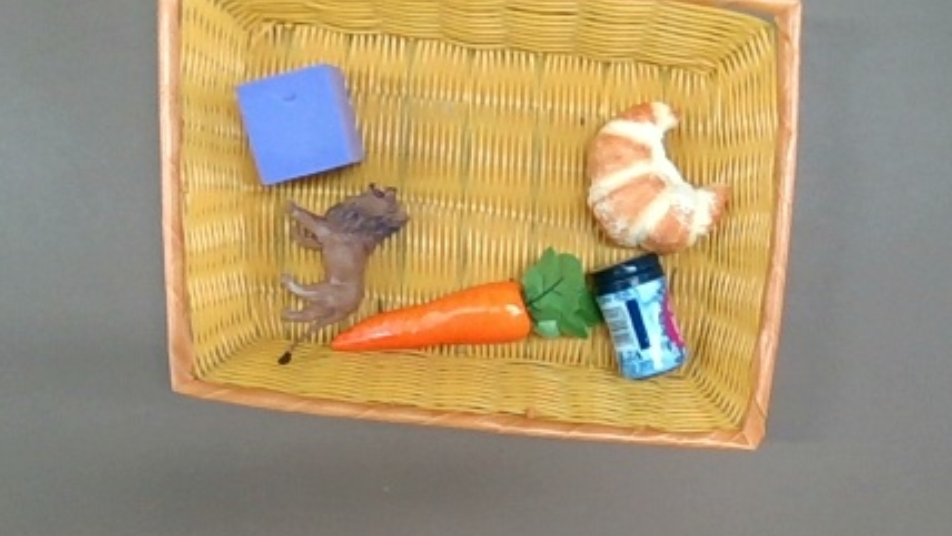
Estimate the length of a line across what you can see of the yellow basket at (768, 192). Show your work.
Real span ~ 39.8 cm
Edges: (164, 171), (789, 223)
Span in pixels = sqrt((789 - 164)**2 + (223 - 171)**2) = 627 px
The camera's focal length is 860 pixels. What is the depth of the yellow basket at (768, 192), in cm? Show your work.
Distance from the camera = focal length * real span / span in pixels = 860 * 39.8 / 627 = 54.6 cm
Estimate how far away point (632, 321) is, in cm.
57.7
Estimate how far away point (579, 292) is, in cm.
56.8
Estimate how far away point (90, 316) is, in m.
0.626
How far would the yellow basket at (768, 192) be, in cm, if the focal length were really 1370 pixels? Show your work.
Distance from the camera = focal length * real span / span in pixels = 1370 * 39.8 / 627 = 87.0 cm
